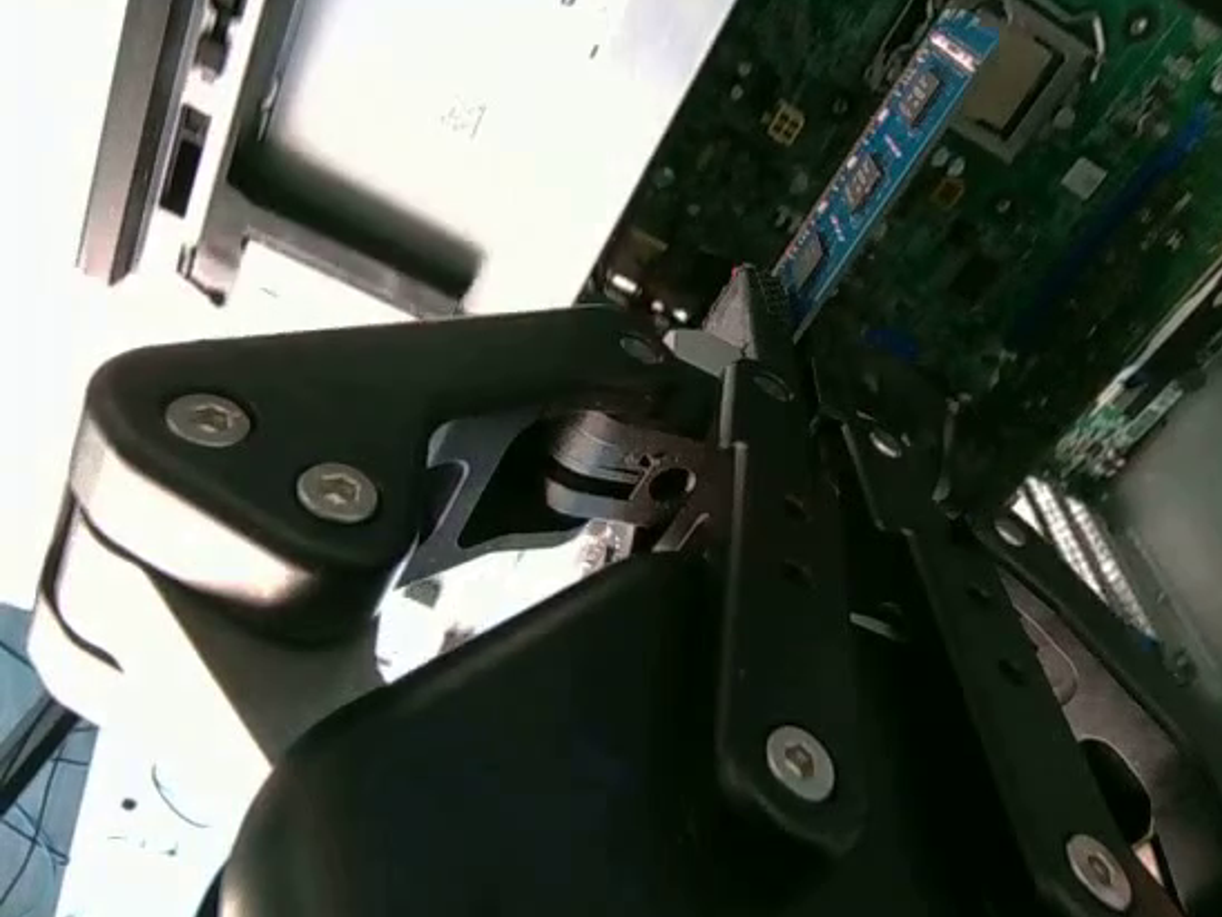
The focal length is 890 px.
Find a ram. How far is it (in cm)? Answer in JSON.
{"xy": [881, 157], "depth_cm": 15.2}
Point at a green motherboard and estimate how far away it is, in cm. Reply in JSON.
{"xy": [1116, 134], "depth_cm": 32.6}
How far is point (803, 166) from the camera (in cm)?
33.4
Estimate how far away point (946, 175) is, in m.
0.333
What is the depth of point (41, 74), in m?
0.178
